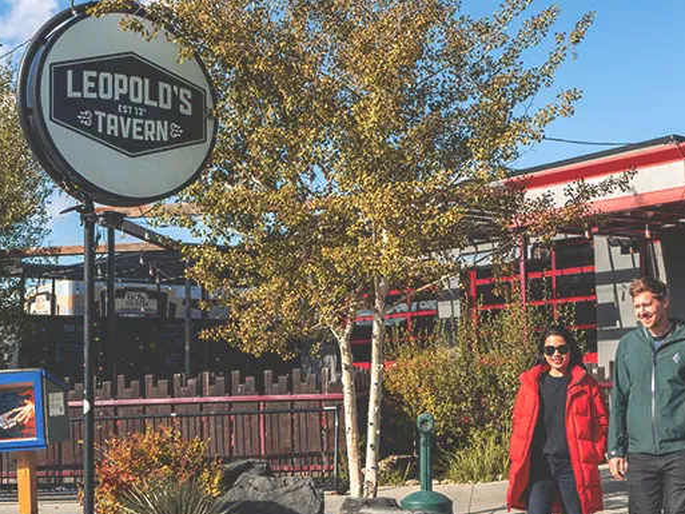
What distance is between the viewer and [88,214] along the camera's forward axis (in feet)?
23.1

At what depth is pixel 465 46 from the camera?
7.76 metres

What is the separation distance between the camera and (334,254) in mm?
6754

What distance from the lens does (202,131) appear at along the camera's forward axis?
7663 mm

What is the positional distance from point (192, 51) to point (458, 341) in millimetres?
5927

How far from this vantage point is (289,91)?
23.8 ft

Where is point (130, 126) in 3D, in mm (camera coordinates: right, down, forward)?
(-1730, -1066, 7492)

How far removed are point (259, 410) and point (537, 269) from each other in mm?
6425

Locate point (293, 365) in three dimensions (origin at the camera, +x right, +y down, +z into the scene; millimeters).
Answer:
(-1239, 2711, 23035)

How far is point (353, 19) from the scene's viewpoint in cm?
760

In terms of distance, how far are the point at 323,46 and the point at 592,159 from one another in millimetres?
8516

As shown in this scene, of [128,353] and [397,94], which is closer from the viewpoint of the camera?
[397,94]

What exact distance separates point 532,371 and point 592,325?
9291 mm

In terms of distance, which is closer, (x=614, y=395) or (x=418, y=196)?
(x=614, y=395)

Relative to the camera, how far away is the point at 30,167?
21048mm

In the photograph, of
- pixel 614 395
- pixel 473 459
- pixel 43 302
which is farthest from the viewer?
pixel 43 302

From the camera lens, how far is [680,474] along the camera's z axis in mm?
4959

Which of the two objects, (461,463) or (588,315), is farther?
(588,315)

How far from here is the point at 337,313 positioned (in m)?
7.50

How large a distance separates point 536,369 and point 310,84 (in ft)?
10.3

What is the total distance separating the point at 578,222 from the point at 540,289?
7333 millimetres

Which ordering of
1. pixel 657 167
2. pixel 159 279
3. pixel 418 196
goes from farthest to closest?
pixel 159 279, pixel 657 167, pixel 418 196

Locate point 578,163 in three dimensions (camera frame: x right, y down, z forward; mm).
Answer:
(3854, -1524, 15083)
